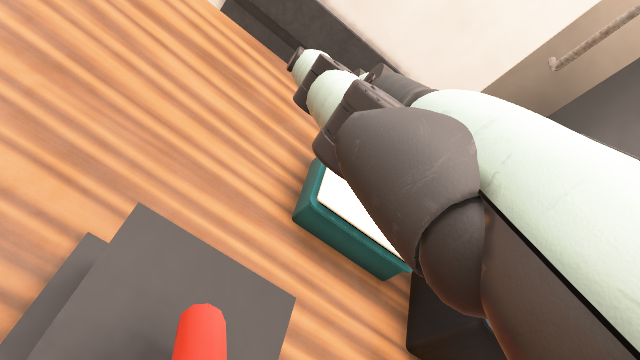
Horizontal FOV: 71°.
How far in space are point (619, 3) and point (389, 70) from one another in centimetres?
299.5

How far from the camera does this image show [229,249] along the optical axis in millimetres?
486

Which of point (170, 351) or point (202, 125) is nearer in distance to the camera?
point (170, 351)

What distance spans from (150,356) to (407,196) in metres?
0.24

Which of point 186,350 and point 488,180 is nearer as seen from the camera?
point 488,180

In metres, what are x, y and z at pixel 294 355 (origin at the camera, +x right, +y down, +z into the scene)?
(-0.027, 0.183, 0.468)

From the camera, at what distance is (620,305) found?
0.162ft

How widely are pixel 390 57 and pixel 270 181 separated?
1.55 m

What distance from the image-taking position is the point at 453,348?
537mm

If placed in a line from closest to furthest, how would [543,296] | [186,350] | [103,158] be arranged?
[543,296]
[186,350]
[103,158]

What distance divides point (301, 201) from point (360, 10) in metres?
1.50

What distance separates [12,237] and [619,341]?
42.7 cm

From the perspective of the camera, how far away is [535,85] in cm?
291.3

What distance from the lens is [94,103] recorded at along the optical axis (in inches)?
18.75

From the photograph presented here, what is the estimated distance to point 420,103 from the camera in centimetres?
11.5

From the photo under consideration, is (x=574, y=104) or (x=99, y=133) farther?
(x=574, y=104)

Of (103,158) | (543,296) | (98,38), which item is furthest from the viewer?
(98,38)

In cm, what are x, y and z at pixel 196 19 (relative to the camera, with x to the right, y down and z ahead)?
(-17.9, -23.2, 65.0)

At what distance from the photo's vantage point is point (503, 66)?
6.217 feet

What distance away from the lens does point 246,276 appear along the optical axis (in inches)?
13.34

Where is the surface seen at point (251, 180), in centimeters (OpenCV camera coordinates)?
(-8.5, 0.1, 55.6)

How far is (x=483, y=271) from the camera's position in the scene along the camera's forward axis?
0.07 m

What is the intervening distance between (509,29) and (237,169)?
161.5 cm
